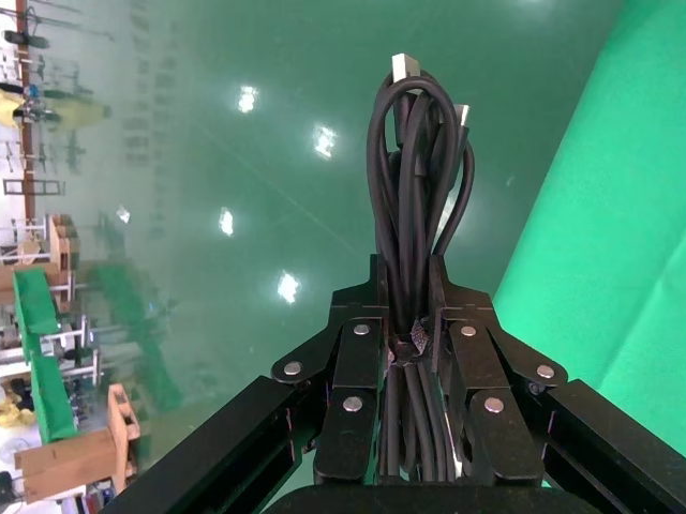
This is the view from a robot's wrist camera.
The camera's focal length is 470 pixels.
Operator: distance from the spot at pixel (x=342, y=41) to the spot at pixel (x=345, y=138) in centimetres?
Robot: 11.4 cm
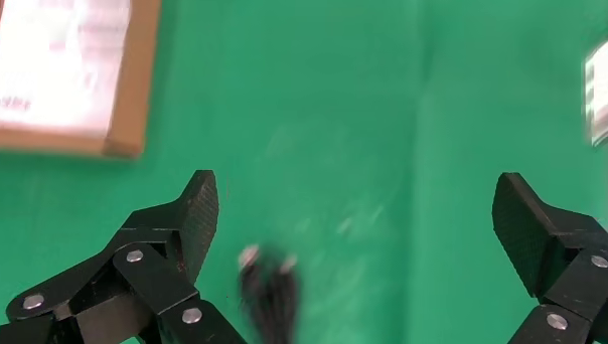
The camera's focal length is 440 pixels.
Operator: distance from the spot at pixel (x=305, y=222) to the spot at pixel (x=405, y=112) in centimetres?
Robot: 12.2 cm
